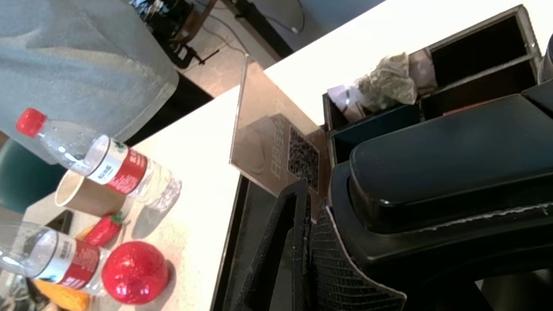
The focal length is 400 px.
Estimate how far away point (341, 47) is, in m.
0.510
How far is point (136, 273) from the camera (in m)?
0.480
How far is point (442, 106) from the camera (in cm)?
31.9
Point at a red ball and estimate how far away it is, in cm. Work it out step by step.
Location: (135, 273)
Edge pixels: (112, 296), (158, 250)
Apparent size = sqrt((158 - 112)^2 + (296 - 250)^2) = 65 px
Actual size ≈ 7.6 cm
Distance = focal length * actual size / apparent size = 400 * 7.6 / 65 = 46.8 cm
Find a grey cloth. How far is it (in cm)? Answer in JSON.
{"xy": [53, 51], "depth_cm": 78.8}
